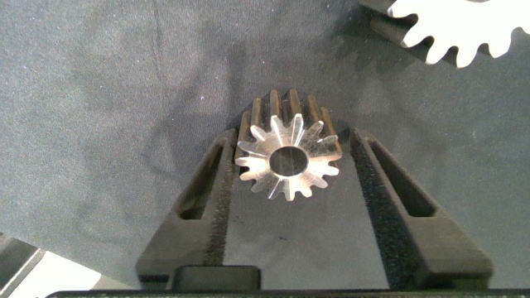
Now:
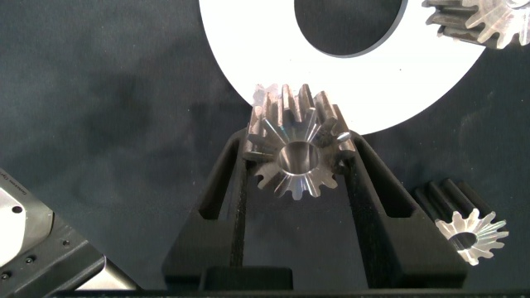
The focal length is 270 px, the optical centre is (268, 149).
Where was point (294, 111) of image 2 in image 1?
moved
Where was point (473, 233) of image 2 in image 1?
out of view
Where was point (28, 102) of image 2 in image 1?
out of view
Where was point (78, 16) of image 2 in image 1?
out of view
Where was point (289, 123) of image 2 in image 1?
moved
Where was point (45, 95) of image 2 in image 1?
out of view
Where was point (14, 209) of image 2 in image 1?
out of view
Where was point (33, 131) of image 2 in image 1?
out of view
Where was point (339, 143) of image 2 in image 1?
moved
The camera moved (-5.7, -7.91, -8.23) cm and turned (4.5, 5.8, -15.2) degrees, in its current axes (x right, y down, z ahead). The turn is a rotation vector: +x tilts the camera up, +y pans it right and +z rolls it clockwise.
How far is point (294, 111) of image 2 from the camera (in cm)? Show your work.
Match in image 1: it moved, so can't triangulate
Depth by eye ≈ 10.0 cm
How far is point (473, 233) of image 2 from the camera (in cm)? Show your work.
Match in image 1: out of view, so can't triangulate
Depth by eye ≈ 15.3 cm
